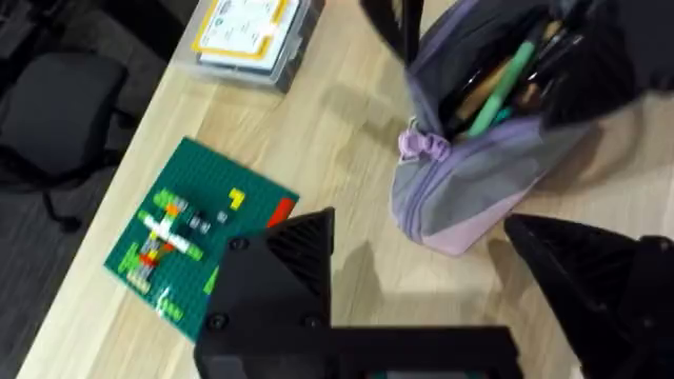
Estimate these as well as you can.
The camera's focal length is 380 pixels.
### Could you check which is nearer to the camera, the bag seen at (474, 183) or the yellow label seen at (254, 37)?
the bag

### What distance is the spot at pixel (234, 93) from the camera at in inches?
16.6 inches

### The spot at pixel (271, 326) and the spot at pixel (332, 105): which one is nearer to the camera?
the spot at pixel (271, 326)

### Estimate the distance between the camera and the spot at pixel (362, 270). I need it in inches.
12.4 inches

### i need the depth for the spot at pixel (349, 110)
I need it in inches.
14.4 inches

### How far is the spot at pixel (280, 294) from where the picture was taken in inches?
5.2 inches

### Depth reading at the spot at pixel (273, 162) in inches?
14.8 inches

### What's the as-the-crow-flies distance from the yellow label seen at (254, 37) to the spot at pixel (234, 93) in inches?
2.6 inches

